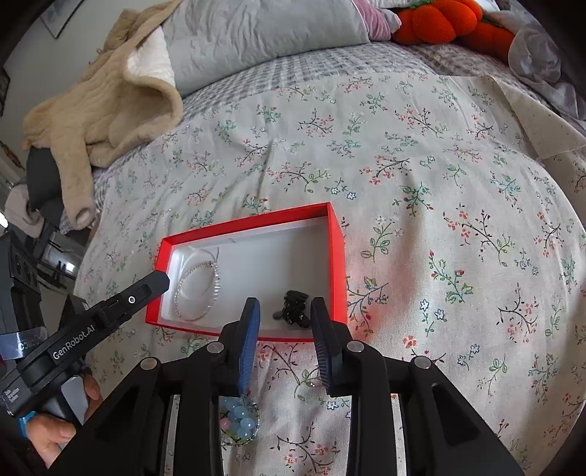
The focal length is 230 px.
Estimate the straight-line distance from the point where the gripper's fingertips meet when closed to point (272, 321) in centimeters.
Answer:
2.7

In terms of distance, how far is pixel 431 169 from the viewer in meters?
0.196

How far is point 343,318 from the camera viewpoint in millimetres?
150

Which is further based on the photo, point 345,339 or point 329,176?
point 329,176

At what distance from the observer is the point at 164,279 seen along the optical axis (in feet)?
0.520

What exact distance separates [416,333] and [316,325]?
0.101 metres

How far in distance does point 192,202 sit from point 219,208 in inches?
2.91

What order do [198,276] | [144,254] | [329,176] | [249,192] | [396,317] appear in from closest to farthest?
[396,317] < [198,276] < [329,176] < [249,192] < [144,254]

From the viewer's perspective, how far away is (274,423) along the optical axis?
0.146 metres

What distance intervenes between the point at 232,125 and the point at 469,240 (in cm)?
38.3

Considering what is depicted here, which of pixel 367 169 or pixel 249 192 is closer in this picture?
pixel 367 169

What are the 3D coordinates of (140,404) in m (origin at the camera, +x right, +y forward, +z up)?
(-0.042, 0.043, -0.045)

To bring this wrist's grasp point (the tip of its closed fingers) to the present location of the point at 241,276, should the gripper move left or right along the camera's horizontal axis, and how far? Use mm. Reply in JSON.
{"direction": "left", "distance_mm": 39}

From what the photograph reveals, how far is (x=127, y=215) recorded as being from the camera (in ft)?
1.311

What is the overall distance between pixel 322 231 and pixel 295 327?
7.0 cm

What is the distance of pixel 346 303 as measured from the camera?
16.7 cm

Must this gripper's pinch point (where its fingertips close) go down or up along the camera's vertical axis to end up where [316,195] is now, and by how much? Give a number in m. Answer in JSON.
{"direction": "up", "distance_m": 0.091}

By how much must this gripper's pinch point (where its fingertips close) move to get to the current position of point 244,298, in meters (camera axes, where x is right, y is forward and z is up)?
(-0.035, 0.044, -0.004)

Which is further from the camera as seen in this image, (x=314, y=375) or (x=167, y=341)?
(x=167, y=341)

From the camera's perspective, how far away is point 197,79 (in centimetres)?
50.4

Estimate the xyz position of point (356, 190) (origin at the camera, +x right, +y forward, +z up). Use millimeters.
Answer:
(71, 218, 58)

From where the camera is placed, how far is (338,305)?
0.134m

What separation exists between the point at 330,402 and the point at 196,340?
5.92 inches

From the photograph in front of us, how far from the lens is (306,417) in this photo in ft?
0.467

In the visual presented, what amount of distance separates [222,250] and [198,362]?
0.144 metres

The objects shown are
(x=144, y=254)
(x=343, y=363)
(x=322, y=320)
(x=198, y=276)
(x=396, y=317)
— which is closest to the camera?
(x=343, y=363)

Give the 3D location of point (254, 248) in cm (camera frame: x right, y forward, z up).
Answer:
(-2.7, 18.7, -0.1)
